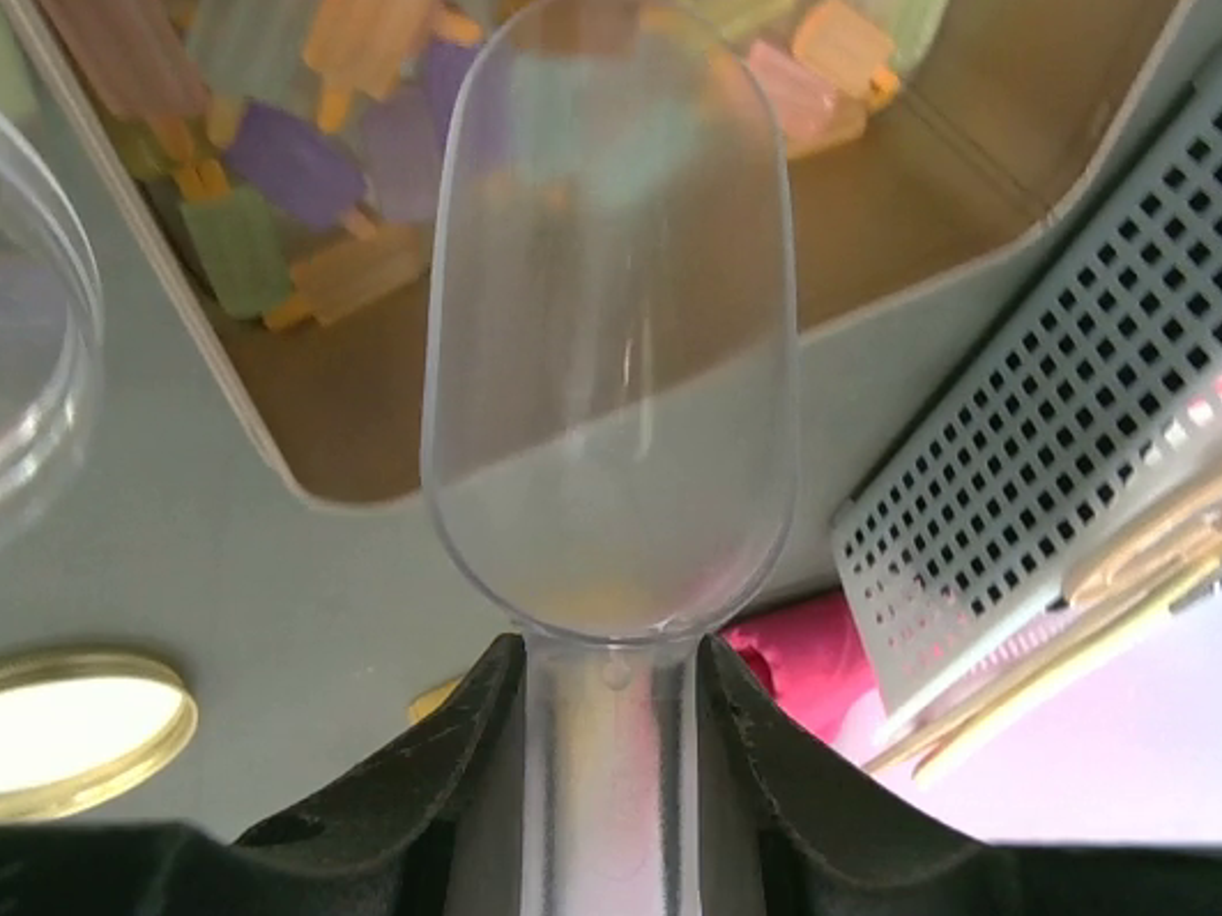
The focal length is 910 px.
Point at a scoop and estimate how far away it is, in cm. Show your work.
Pixel: (611, 470)
Opposite edges: (438, 529), (785, 529)
Span in the image = 785 - 438 = 347 px
Physical span: about 5.5 cm
Distance = focal length * physical span / span in the image = 910 * 5.5 / 347 = 14.4 cm
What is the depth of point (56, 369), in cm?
17.9
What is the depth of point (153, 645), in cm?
26.7
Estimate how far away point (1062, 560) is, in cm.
33.4
